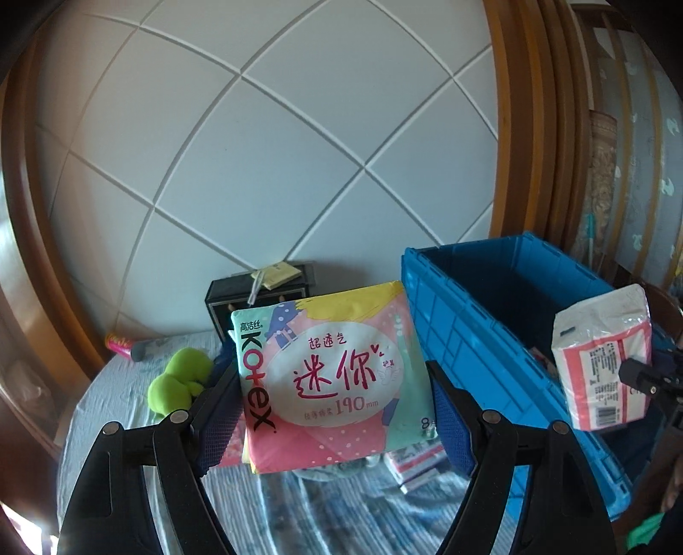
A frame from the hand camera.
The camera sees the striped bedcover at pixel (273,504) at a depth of 14.3 in.
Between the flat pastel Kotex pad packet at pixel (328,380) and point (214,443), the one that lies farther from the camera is the flat pastel Kotex pad packet at pixel (328,380).
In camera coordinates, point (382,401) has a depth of 3.7 in.
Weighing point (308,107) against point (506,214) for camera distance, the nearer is point (308,107).
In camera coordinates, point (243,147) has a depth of 22.4 in.
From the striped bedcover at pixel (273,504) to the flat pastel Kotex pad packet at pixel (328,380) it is 18.3 in.
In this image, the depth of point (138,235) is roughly 24.0 in.
